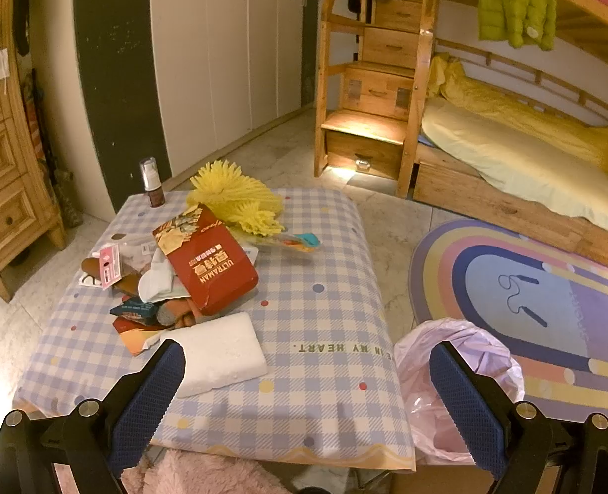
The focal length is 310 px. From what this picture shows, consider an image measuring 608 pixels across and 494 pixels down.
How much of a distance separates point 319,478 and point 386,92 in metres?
1.679

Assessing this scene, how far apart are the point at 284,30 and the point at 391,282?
193.3 centimetres

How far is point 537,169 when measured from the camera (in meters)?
1.033

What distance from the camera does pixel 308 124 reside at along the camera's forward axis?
2255 millimetres

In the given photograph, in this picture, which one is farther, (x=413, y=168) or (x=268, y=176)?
(x=268, y=176)

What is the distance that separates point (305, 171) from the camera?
1.604 metres

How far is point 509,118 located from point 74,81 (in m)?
2.431

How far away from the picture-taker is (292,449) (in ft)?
0.745

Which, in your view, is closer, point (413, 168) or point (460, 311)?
point (460, 311)

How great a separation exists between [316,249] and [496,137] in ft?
4.368

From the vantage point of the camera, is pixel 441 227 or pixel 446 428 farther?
pixel 441 227

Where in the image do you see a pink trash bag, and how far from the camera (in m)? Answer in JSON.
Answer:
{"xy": [421, 409], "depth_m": 0.508}

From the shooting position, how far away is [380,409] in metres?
0.263

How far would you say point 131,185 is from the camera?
3.907 feet

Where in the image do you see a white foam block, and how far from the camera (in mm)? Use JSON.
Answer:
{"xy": [222, 357], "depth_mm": 272}

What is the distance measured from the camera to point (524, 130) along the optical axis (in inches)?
62.73

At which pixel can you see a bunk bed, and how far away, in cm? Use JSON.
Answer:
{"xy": [525, 160], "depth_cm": 106.0}

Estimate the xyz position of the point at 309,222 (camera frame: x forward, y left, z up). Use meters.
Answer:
(0.498, -0.009, 0.039)

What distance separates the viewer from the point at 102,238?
1.542 feet

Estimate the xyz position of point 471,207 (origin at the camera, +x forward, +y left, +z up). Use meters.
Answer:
(1.265, -0.775, 0.188)

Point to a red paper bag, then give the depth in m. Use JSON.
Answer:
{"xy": [210, 264], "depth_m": 0.328}
